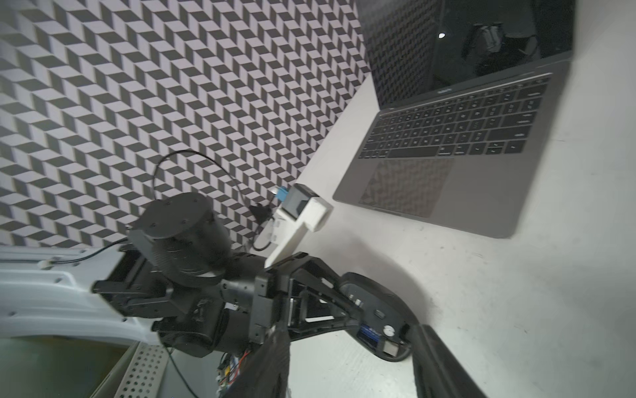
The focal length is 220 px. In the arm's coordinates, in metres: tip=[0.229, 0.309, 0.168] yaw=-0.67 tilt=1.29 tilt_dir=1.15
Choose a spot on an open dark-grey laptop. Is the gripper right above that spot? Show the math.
Open dark-grey laptop: pixel (465, 172)
Going straight down, the gripper lands at: (449, 376)
Gap right in the picture ≈ 0.080 m
Gap up in the picture ≈ 0.172 m
Picture right, in the arm's axes = (cos(yaw), sin(yaw)) = (cos(-0.67), sin(-0.67)) = (0.784, -0.621)
Picture up, in the arm's axes = (-sin(yaw), cos(yaw)) = (0.621, 0.784)
Move = gap right · picture right + gap up · picture up = 0.080 · (0.784, -0.621) + 0.172 · (0.621, 0.784) = (0.170, 0.085) m
Target = tip + move = (0.229, 0.309) + (0.170, 0.085) = (0.399, 0.394) m
Length of the move = √(0.170² + 0.085²) = 0.190 m
Lined up (within 0.02 m)? 0.190 ≥ 0.02, so no
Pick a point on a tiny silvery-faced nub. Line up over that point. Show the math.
Tiny silvery-faced nub: pixel (391, 349)
Going straight down, the gripper lands at: (449, 376)
Gap right in the picture ≈ -0.042 m
Gap up in the picture ≈ 0.021 m
Picture right, in the arm's axes = (cos(yaw), sin(yaw)) = (cos(-0.67), sin(-0.67)) = (0.784, -0.621)
Picture up, in the arm's axes = (-sin(yaw), cos(yaw)) = (0.621, 0.784)
Move = gap right · picture right + gap up · picture up = -0.042 · (0.784, -0.621) + 0.021 · (0.621, 0.784) = (-0.020, 0.043) m
Target = tip + move = (0.229, 0.309) + (-0.020, 0.043) = (0.209, 0.352) m
Length of the move = √((-0.020)² + 0.043²) = 0.047 m
Already lined up (within 0.02 m)? 0.047 ≥ 0.02, so no
